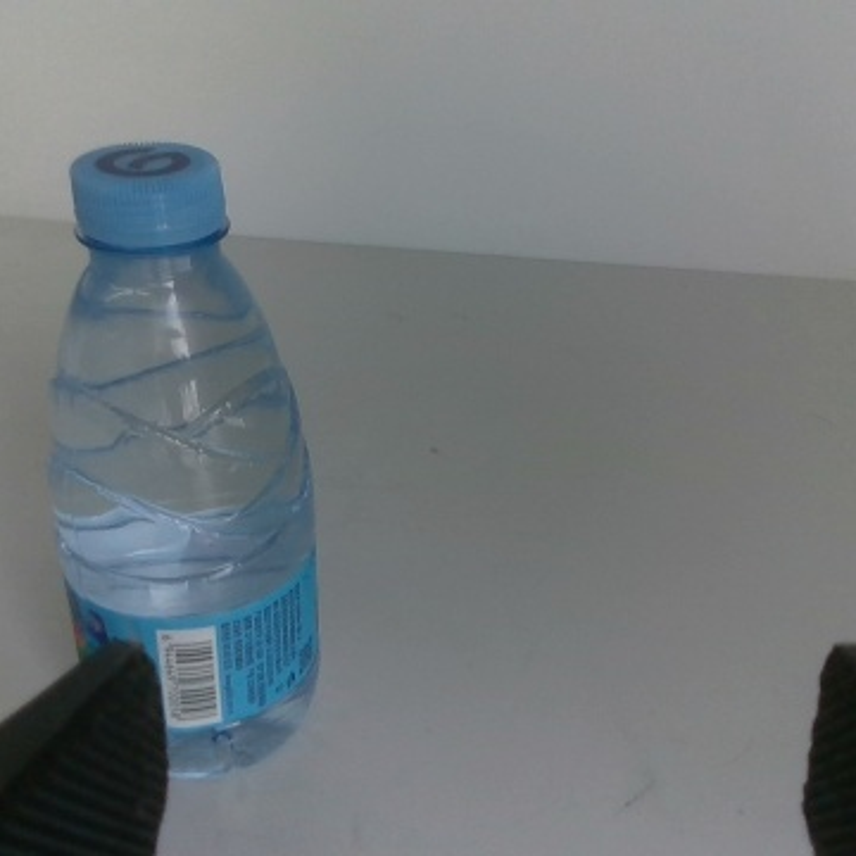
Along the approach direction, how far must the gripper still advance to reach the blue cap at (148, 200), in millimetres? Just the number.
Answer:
115
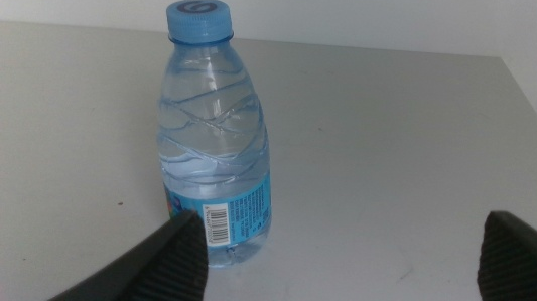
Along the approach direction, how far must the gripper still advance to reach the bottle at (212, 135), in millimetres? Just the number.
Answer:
123
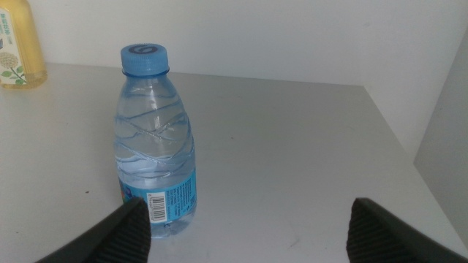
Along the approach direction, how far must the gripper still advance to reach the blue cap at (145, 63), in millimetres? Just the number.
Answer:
115
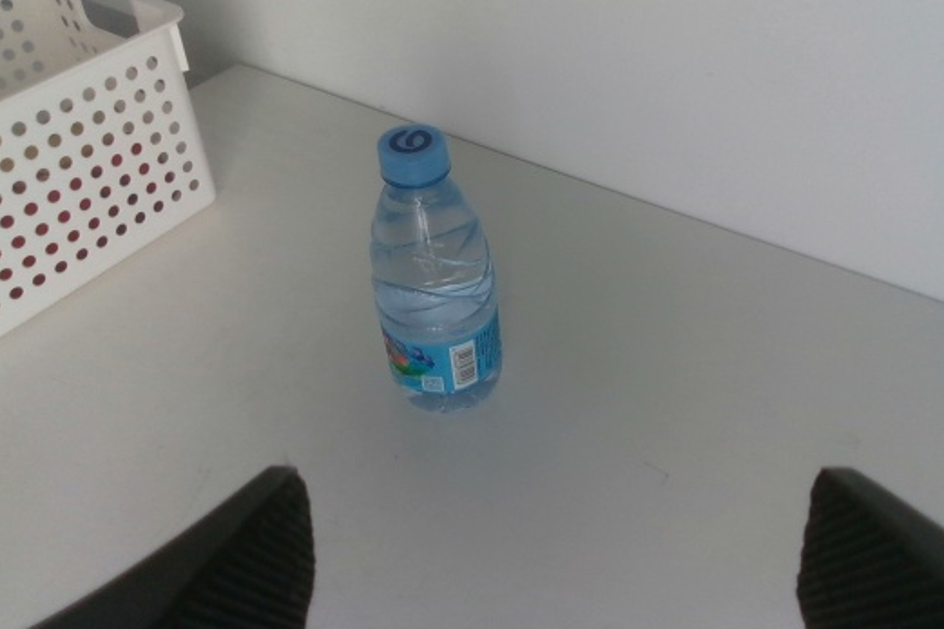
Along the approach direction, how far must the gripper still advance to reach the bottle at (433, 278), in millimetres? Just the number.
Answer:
280
